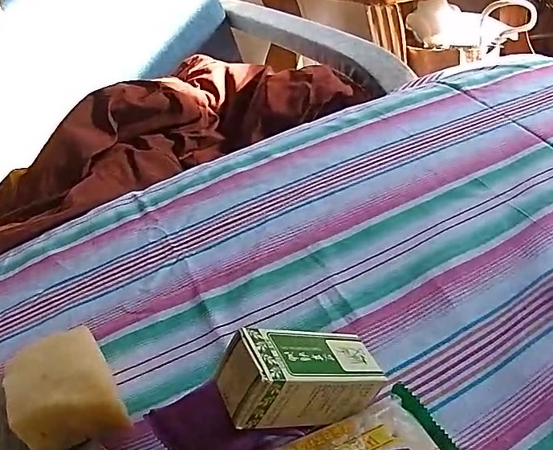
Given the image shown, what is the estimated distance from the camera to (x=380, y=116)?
0.453 metres

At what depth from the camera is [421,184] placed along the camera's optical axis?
36.6 cm

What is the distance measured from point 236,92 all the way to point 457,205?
14.34 inches

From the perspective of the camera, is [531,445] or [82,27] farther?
[82,27]

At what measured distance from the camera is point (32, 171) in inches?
20.07

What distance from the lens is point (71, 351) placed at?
239mm

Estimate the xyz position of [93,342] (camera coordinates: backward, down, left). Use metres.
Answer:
(-0.252, 0.064, 0.100)

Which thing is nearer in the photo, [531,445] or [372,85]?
[531,445]

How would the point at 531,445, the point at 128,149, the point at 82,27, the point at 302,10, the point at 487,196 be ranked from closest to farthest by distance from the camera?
the point at 531,445, the point at 487,196, the point at 128,149, the point at 82,27, the point at 302,10

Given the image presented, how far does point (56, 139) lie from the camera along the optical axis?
1.707ft

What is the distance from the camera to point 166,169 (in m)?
0.534

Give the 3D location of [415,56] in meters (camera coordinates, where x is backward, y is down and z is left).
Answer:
(-0.940, -0.344, -0.292)

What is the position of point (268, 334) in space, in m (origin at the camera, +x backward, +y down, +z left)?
(-0.204, 0.046, 0.003)

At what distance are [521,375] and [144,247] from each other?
0.268 m

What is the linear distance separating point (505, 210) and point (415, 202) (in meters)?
0.068

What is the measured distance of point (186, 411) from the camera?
0.688ft

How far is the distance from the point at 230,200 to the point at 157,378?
0.536 feet

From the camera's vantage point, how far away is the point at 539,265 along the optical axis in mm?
284

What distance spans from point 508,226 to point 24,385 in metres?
0.320

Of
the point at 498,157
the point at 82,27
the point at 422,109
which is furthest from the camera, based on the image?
the point at 82,27

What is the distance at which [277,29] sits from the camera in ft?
2.488

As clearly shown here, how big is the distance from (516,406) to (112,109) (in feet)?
1.651
